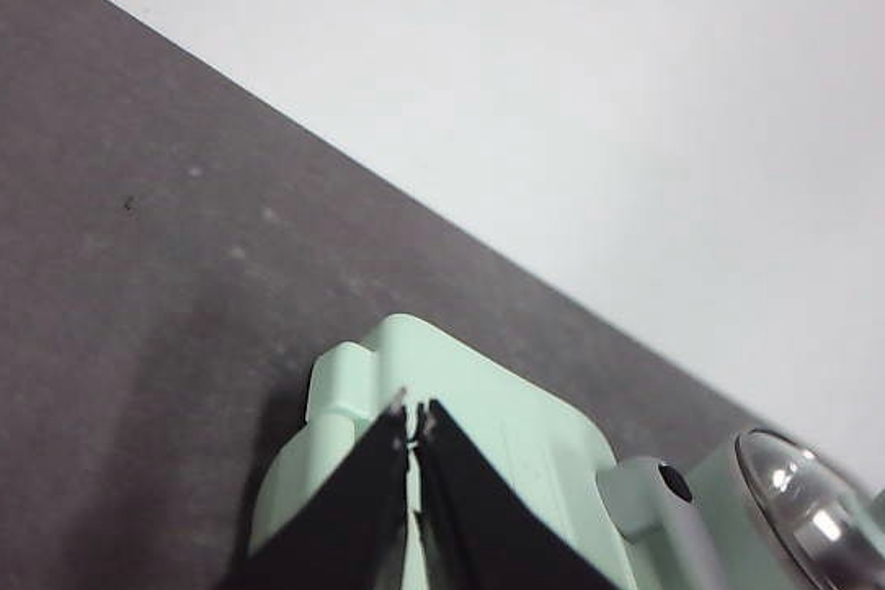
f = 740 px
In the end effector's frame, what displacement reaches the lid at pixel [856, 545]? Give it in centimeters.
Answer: 22.2 to the right, then 20.0 down, then 19.3 forward
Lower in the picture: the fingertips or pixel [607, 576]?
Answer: pixel [607, 576]
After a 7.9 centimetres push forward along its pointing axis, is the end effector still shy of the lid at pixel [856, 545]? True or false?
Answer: true
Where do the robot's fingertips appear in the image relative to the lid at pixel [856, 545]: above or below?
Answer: above
